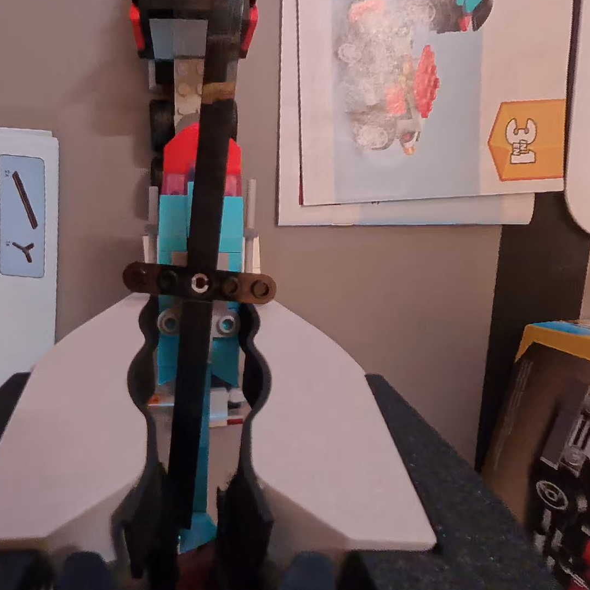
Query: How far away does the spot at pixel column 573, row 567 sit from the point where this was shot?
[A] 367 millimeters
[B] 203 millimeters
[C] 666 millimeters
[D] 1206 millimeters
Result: [B]
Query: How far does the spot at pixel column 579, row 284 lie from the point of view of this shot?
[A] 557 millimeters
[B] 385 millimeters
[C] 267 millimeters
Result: [C]
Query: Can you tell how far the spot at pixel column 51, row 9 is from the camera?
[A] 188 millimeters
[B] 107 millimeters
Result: [A]
